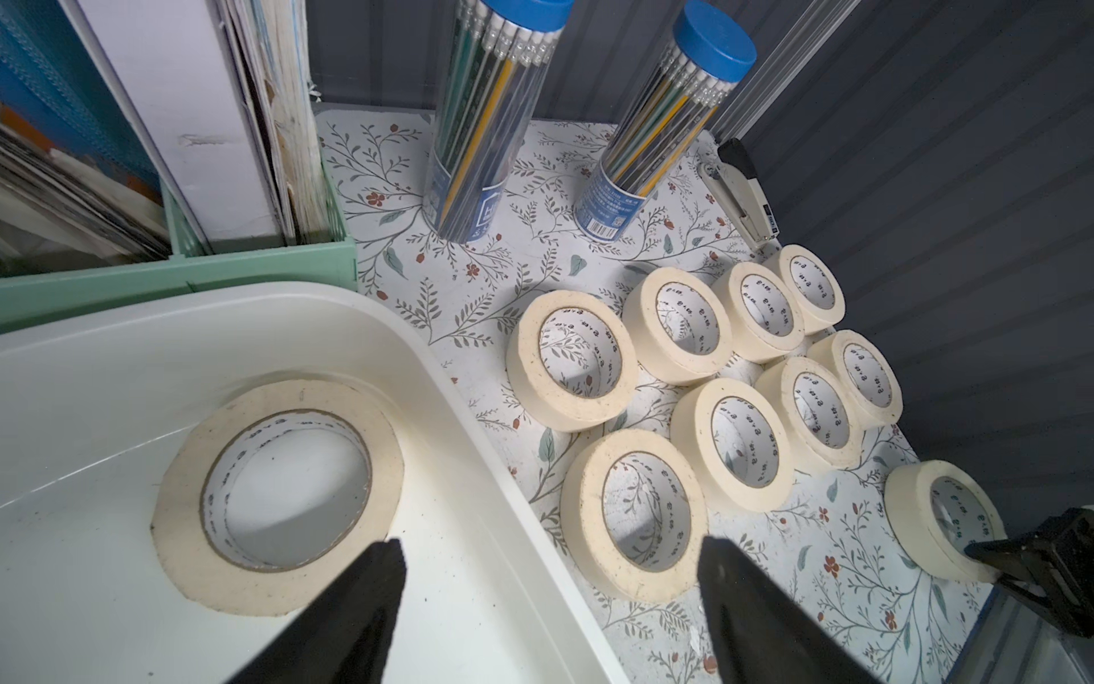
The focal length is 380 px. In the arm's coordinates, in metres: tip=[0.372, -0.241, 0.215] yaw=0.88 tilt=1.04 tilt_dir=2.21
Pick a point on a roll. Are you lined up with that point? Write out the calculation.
Roll: at (632, 492)
Spot straight below the gripper: (438, 571)
Error right in the image ~ 0.157 m
Error up in the image ~ 0.055 m
Image right, in the arm's axes = (cos(yaw), sin(yaw)) = (cos(0.88), sin(0.88)) = (0.637, 0.771)
Image up, in the arm's axes = (-sin(yaw), cos(yaw)) = (-0.771, 0.637)
Move = error right * image right + error up * image up = 0.157 * (0.637, 0.771) + 0.055 * (-0.771, 0.637) = (0.058, 0.156) m
Target = tip + move = (0.372, -0.241) + (0.058, 0.156) = (0.430, -0.085) m
Distance to move = sqrt(0.058**2 + 0.156**2) = 0.166 m
Lined up (within 0.02 m)? 0.166 >= 0.02, so no
